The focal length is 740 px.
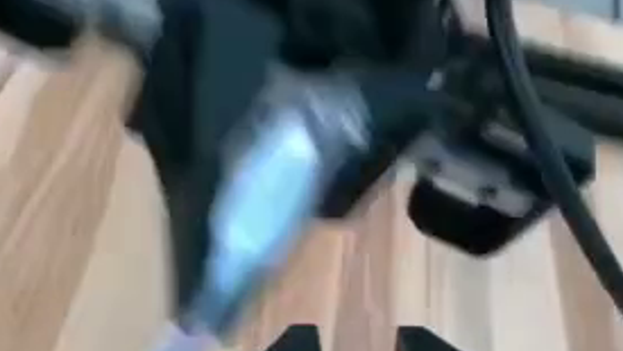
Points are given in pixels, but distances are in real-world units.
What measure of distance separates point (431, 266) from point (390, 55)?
9.39 inches

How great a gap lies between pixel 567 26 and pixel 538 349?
1.143ft

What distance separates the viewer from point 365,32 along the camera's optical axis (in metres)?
0.21

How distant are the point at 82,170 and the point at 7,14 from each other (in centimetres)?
21.7

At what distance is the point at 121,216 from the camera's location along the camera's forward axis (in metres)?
0.40

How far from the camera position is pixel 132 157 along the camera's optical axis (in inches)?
17.09

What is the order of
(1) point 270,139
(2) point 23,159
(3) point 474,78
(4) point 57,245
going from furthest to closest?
(2) point 23,159, (4) point 57,245, (3) point 474,78, (1) point 270,139

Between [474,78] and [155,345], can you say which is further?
[155,345]

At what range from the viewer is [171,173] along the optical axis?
0.19 meters

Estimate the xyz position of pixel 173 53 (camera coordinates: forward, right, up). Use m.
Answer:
(0.192, -0.036, 0.031)

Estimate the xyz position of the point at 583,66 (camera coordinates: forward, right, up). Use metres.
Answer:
(0.584, 0.210, 0.083)

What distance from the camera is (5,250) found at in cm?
36.7

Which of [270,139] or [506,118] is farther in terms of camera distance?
[506,118]

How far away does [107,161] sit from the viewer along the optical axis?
0.43m

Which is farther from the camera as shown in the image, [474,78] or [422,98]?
[474,78]

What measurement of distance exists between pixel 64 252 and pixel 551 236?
0.962ft

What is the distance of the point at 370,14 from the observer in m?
0.21

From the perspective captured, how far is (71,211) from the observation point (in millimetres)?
394

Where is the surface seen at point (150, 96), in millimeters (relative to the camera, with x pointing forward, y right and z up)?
(202, -44, 21)

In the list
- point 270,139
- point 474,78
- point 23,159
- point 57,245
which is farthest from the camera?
point 23,159

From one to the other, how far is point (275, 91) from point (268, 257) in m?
0.05

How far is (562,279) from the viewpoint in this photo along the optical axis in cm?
44.0

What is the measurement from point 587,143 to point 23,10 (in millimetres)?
165
